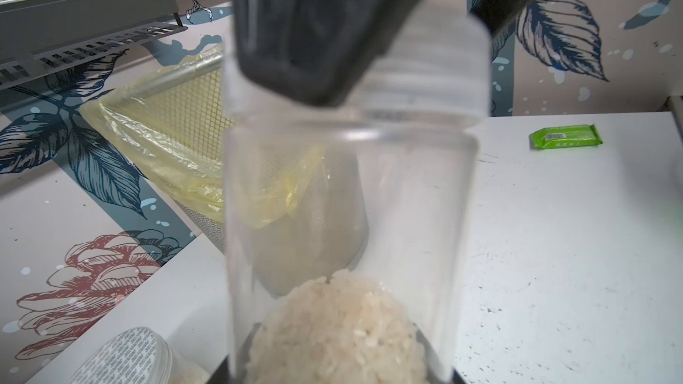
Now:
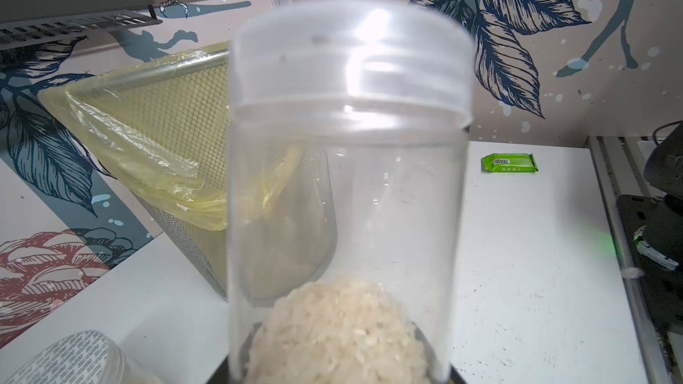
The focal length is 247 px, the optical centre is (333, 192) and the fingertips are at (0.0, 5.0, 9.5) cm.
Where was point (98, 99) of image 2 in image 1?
[128, 107]
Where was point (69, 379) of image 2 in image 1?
[125, 372]
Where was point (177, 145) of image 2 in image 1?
[204, 146]
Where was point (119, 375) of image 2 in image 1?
[167, 369]
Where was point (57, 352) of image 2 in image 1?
[115, 347]
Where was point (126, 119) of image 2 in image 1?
[154, 125]
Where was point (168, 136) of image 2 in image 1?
[195, 139]
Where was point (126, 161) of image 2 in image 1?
[158, 166]
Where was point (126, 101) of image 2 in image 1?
[153, 107]
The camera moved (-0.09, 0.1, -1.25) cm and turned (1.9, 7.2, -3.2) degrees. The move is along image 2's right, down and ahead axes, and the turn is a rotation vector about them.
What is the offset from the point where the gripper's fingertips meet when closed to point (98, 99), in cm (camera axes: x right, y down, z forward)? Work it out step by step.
Same point in image 1: (128, 107)
Lens distortion: small
Without the rotation = (128, 107) rotated by (-1.9, -7.2, 3.2) degrees = (78, 93)
Disparity in x = 78 - 98 = -20 px
Pixels from centre = 78 - 333 = -255 px
Depth = (focal length · move right - pixels from centre · move ahead) / disparity = (247 · (-0.09) - (-255) · (-1.25)) / (-20) = (-22.23 - 318.75) / (-20) = -340.98 / (-20) = 17.0 cm
Right of the camera ≈ -16.2 cm
Down from the camera ≈ -6.1 cm
From the fingertips = (right, down, depth) - fingertips = (-16.2, -6.1, 17.0) - (0.0, 5.0, 9.5) = (-16.2, -11.1, 7.5) cm
Would closing now pinch that exact spot? no
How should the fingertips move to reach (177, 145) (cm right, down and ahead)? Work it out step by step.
Same point in image 1: (204, 146)
Lens distortion: small
Without the rotation = (204, 146) rotated by (-1.9, -7.2, 3.2) degrees = (165, 143)
Disparity in x = 165 - 177 = -12 px
Pixels from centre = 165 - 333 = -168 px
Depth = (focal length · move right - pixels from centre · move ahead) / disparity = (247 · (-0.09) - (-168) · (-1.25)) / (-12) = (-22.23 - 210) / (-12) = -232.23 / (-12) = 19.4 cm
Right of the camera ≈ -12.3 cm
Down from the camera ≈ -3.5 cm
From the fingertips = (right, down, depth) - fingertips = (-12.3, -3.5, 19.4) - (0.0, 5.0, 9.5) = (-12.3, -8.5, 9.9) cm
Would closing now pinch that exact spot? no
